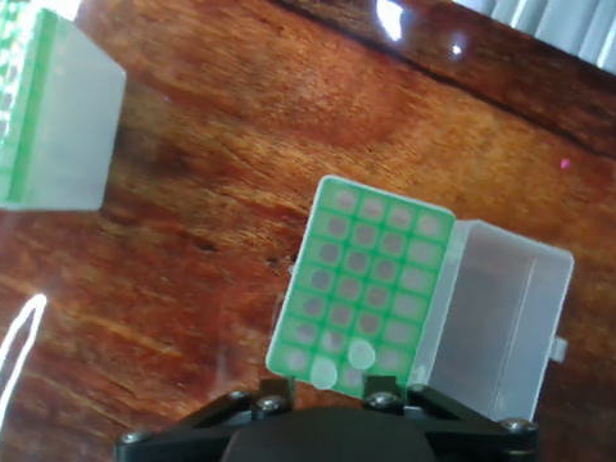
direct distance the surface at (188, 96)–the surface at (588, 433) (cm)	43.7
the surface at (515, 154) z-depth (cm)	48.0
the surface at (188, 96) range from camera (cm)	48.7
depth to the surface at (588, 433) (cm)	47.9
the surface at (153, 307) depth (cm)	48.8
